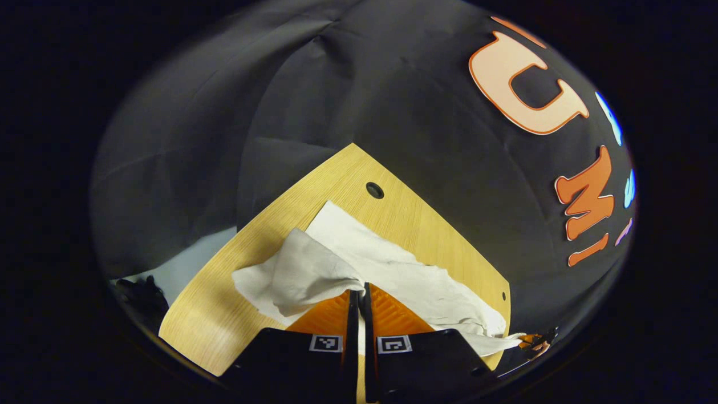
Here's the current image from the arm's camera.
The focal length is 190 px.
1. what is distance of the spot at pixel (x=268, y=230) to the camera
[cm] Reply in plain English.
It's about 25.1 centimeters away.
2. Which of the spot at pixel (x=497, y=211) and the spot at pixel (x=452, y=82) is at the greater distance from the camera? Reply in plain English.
The spot at pixel (x=497, y=211) is the more distant one.
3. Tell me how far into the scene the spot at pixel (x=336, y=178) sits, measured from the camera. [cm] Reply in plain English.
I'd say 42.4 centimeters.
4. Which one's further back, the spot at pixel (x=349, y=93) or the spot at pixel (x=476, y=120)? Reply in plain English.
Probably the spot at pixel (x=349, y=93).
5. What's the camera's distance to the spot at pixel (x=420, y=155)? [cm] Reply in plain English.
49.9 centimeters from the camera.
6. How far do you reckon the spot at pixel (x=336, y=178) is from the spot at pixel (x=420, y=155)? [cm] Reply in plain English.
My estimate is 26.1 centimeters.
